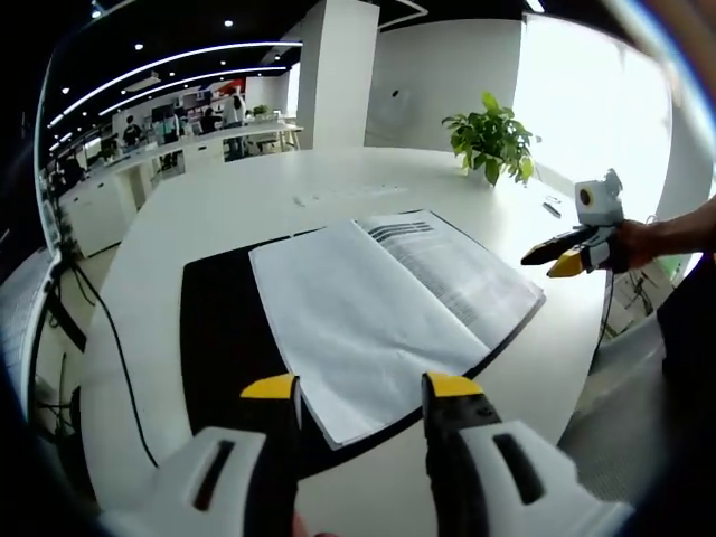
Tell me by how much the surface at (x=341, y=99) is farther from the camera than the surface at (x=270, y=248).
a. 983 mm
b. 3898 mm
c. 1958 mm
c
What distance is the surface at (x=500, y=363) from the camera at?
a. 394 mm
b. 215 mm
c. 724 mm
b
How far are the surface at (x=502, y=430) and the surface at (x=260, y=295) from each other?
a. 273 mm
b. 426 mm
a
